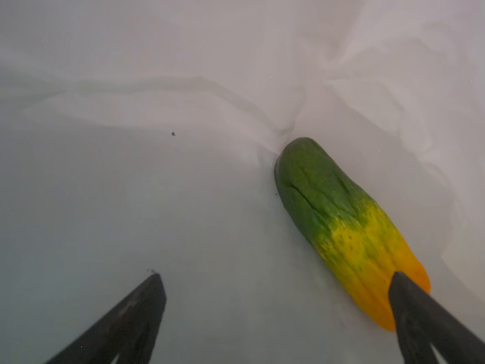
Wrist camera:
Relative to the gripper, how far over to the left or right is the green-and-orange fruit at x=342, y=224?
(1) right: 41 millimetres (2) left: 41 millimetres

1

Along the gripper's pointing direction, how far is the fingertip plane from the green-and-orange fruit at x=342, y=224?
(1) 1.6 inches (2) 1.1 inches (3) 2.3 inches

1

